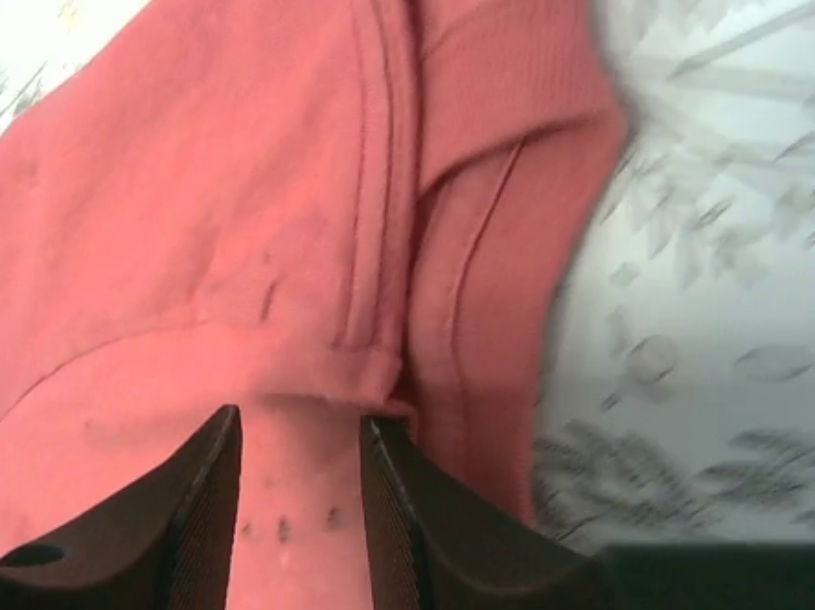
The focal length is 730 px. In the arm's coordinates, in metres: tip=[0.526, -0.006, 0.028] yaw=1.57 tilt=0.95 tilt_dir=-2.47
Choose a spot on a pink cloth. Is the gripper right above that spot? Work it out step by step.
Pink cloth: at (302, 204)
Going straight down, the gripper lands at: (331, 409)
Offset right in the image ≈ -0.007 m
Offset up in the image ≈ 0.044 m
Image right, in the arm's axes = (cos(yaw), sin(yaw)) = (cos(1.57), sin(1.57)) = (0.001, 1.000)
Image up, in the arm's axes = (-sin(yaw), cos(yaw)) = (-1.000, 0.001)
Move = offset right × image right + offset up × image up = -0.007 × (0.001, 1.000) + 0.044 × (-1.000, 0.001) = (-0.044, -0.007) m
Target = tip + move = (0.526, -0.006) + (-0.044, -0.007) = (0.482, -0.013) m
Length of the move = √((-0.044)² + (-0.007)²) = 0.045 m
Lined up (within 0.02 m)? 0.045 ≥ 0.02, so no
